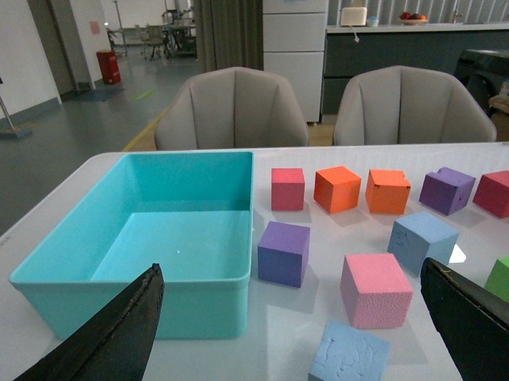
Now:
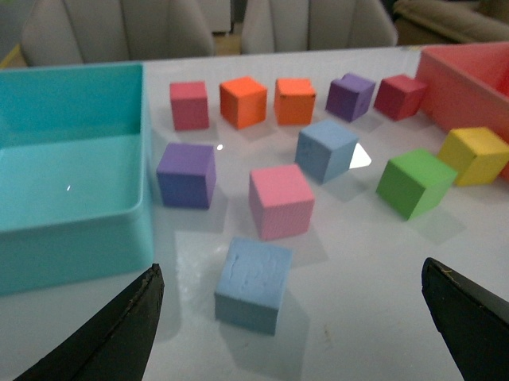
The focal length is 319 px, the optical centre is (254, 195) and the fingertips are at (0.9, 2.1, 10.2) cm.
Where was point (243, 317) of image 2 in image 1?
out of view
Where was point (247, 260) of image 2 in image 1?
[342, 345]
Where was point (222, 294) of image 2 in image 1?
[317, 376]
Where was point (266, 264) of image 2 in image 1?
[362, 354]
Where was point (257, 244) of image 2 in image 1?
[352, 330]
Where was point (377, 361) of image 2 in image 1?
out of view
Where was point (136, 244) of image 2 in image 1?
[236, 311]
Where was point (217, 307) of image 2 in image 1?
out of view
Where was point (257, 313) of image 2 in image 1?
out of view
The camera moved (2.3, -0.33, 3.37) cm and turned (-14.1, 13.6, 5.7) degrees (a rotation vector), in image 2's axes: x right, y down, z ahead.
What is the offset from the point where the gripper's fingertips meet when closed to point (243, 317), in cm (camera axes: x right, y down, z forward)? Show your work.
Same point in image 1: out of view, so can't triangulate
Estimated depth ≈ 28.1 cm
Right of the camera = (x - centre x) × depth / focal length = (243 - 254) × 28.1 / 319 = -1.0 cm
Down from the camera = (y - centre y) × depth / focal length = (317 - 195) × 28.1 / 319 = 10.7 cm
Offset = (right, down, depth) - fingertips = (-1.0, 10.7, 28.1) - (0.9, 2.1, 10.2) = (-1.9, 8.6, 17.9) cm
Is that point where the fingertips would close? no
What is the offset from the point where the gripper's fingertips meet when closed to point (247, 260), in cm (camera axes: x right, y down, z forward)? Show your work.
Same point in image 1: (342, 345)
Lens distortion: small, but the point shifts too little to triangulate reliably
Estimated depth ≈ 28.4 cm
Right of the camera = (x - centre x) × depth / focal length = (247 - 254) × 28.4 / 319 = -0.6 cm
Down from the camera = (y - centre y) × depth / focal length = (260 - 195) × 28.4 / 319 = 5.8 cm
Offset = (right, down, depth) - fingertips = (-0.6, 5.8, 28.4) - (0.9, 2.1, 10.2) = (-1.5, 3.7, 18.2) cm
Is that point where the fingertips would close? no
